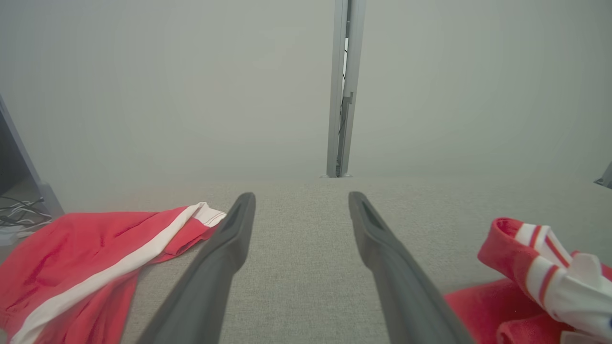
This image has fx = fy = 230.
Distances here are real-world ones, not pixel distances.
<question>distance between the spot at pixel [545, 73] and the spot at pixel [555, 118]?</question>
<answer>~154 mm.</answer>
<question>Depth estimate for the spot at pixel [458, 98], please.</question>
<answer>~666 mm.</answer>
<question>Depth check: which is nearer the camera, the spot at pixel [279, 193] or the spot at pixel [555, 118]?</question>
<answer>The spot at pixel [279, 193].</answer>
<question>Is the separation between the spot at pixel [428, 75] and the camera under 1000 mm?</question>
<answer>Yep.</answer>
